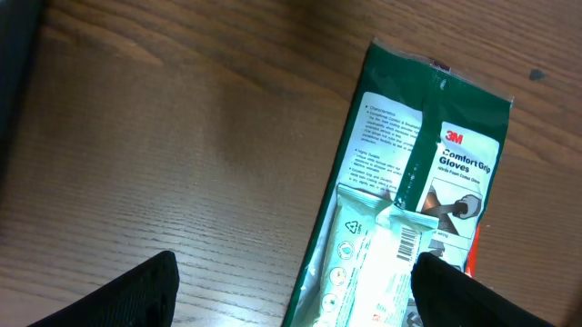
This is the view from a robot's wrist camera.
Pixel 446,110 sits 24.0 cm from the camera.
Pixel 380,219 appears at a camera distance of 22.0 cm.
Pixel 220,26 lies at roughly 21.9 cm from the camera.
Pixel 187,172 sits 21.9 cm from the camera.
